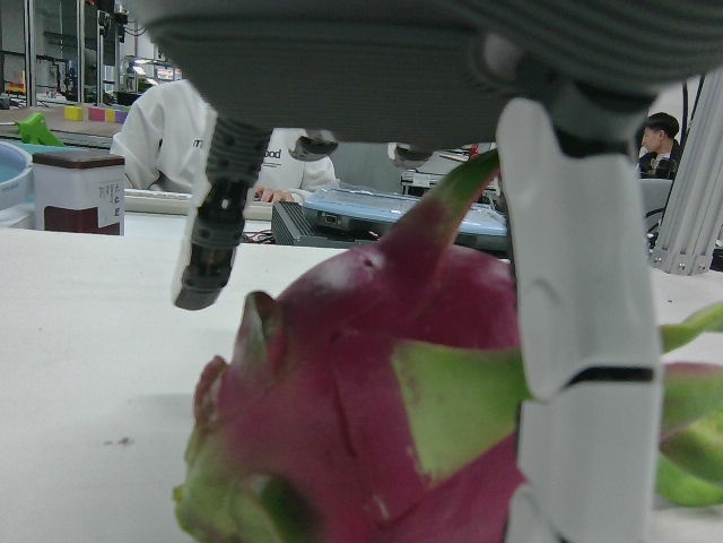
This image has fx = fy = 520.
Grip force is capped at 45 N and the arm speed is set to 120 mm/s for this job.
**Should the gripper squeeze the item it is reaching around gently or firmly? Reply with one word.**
Gently

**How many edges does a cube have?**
A cube has twelve edges.

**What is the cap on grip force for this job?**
45 N

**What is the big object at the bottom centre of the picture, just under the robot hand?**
A dragon fruit

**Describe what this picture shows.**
A robot hand with white and black fingers is around a pink and green dragon fruit on a white table, with people and equipment in the background.

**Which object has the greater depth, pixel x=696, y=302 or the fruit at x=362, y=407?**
I'd go with pixel x=696, y=302.

